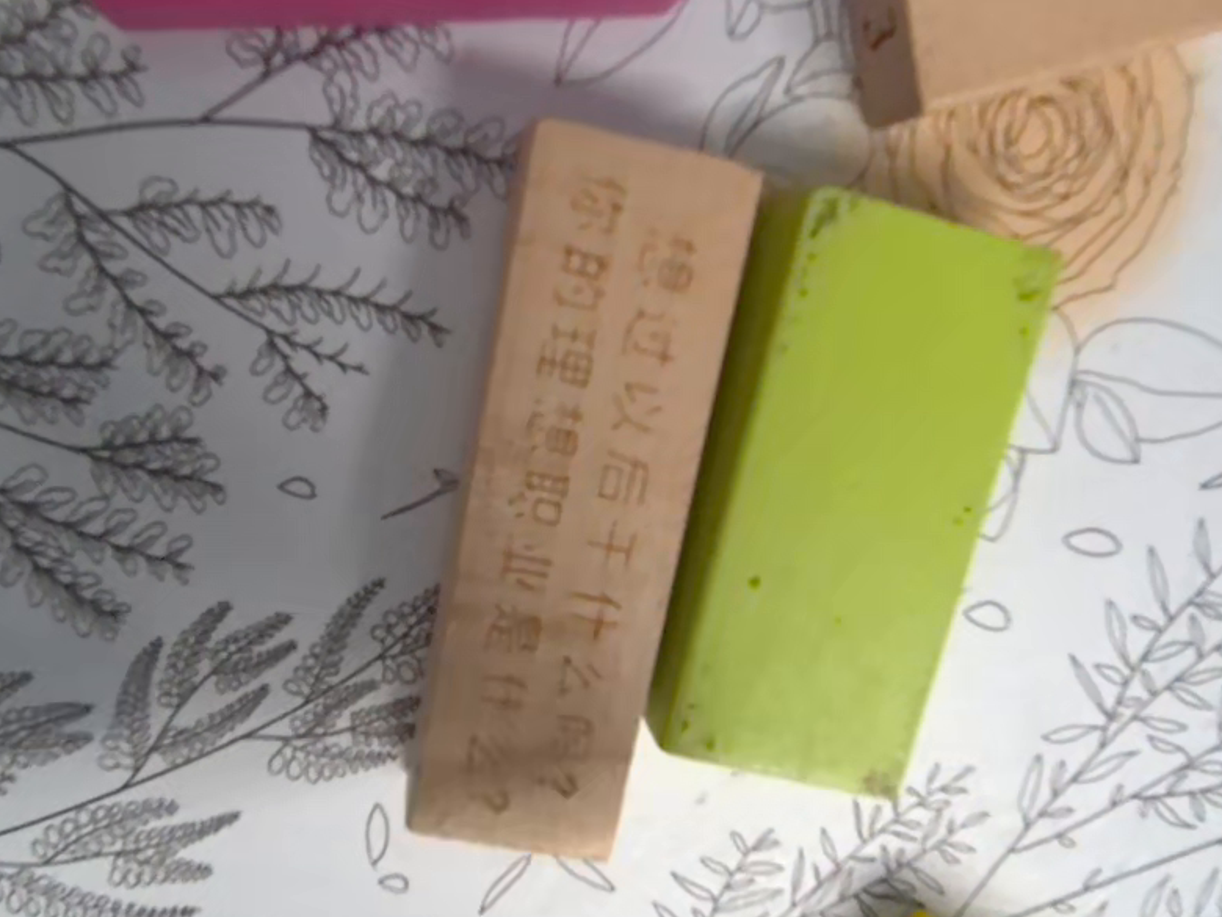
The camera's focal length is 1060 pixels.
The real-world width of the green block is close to 1.2 in.
